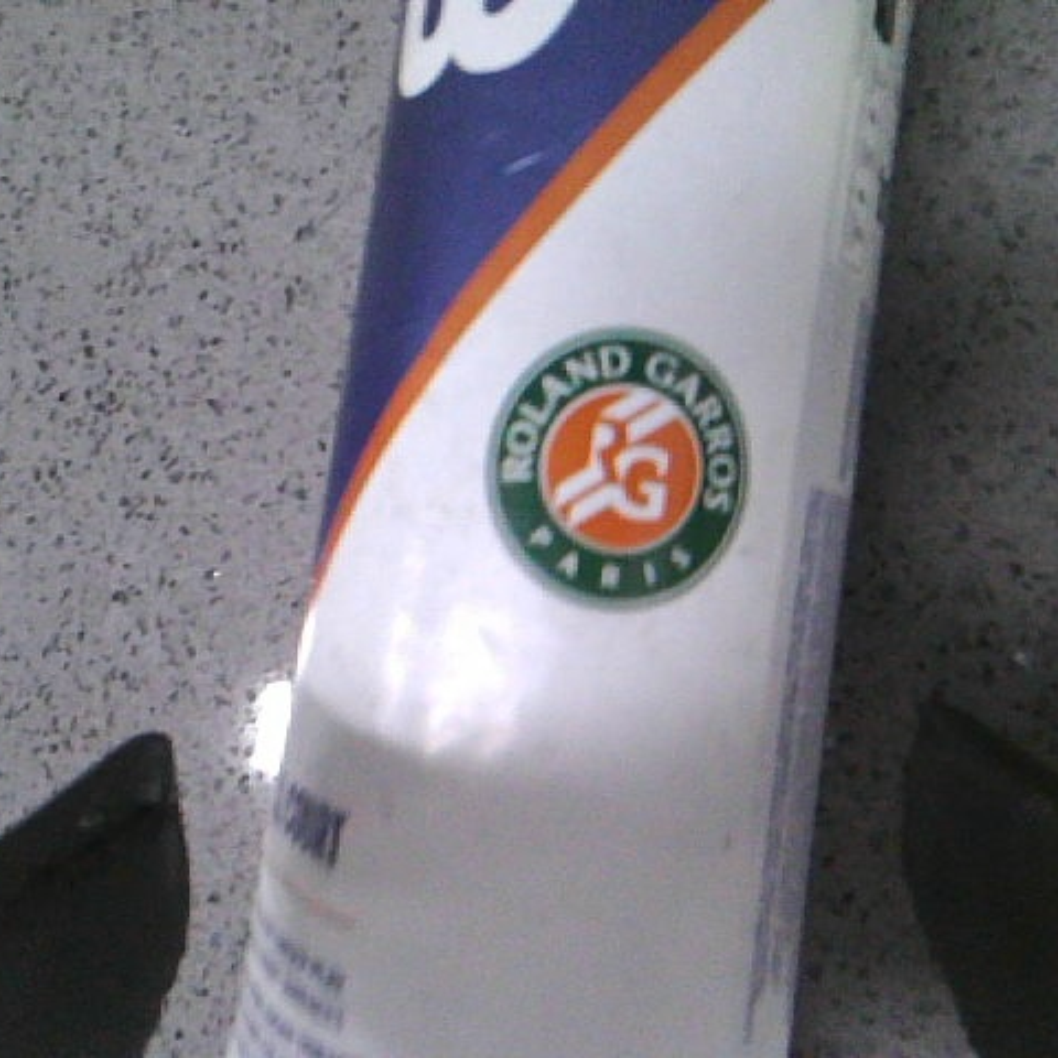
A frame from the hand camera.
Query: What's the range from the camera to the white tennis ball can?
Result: Approximately 101 millimeters.
